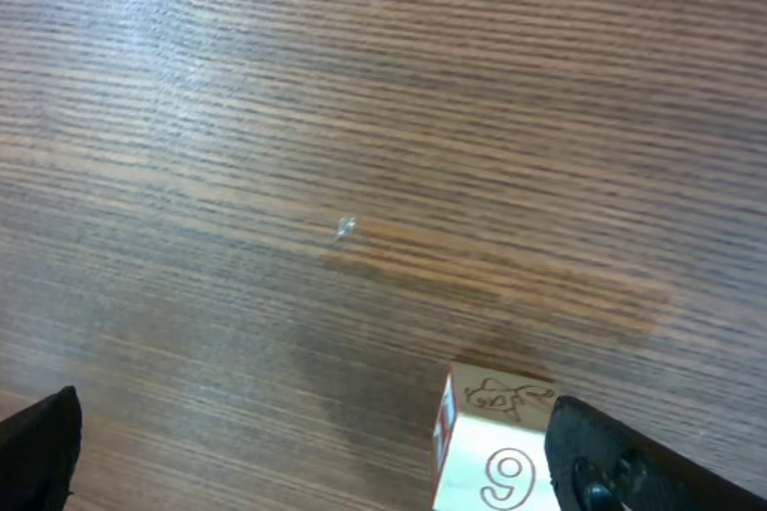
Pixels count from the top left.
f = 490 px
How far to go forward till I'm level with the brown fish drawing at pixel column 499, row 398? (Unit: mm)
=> 25
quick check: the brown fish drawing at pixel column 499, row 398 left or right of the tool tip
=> right
